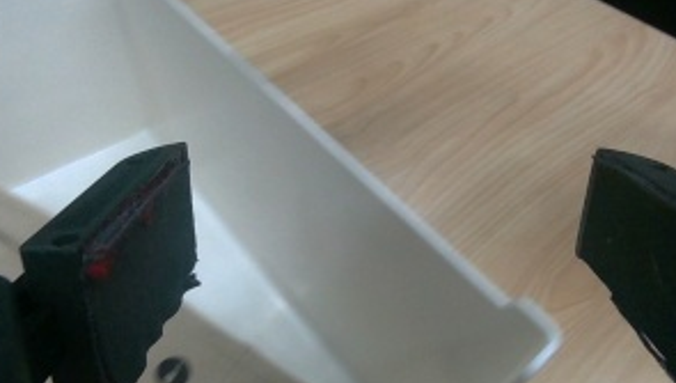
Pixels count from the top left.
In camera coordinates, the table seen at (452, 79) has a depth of 430 millimeters.
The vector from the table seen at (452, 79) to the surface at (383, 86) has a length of 64 millimeters.
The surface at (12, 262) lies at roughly 239 millimeters from the camera.
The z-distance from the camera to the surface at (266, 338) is 266 millimeters.
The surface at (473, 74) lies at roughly 437 millimeters from the camera.
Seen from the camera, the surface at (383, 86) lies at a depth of 416 millimeters.
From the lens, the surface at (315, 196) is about 192 millimeters away.
